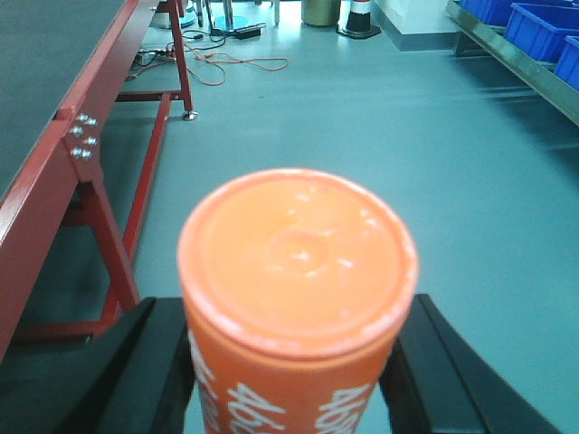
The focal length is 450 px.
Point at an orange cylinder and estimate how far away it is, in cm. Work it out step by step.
Location: (298, 264)
Edges: (184, 301), (411, 301)
Size in the image = 411 - 184 = 227 px
Physical size ≈ 4.3 cm
Distance from the camera = focal length * physical size / size in the image = 450 * 4.3 / 227 = 8.5 cm
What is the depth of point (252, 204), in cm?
10.1
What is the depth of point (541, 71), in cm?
193.2
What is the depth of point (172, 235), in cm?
164.2
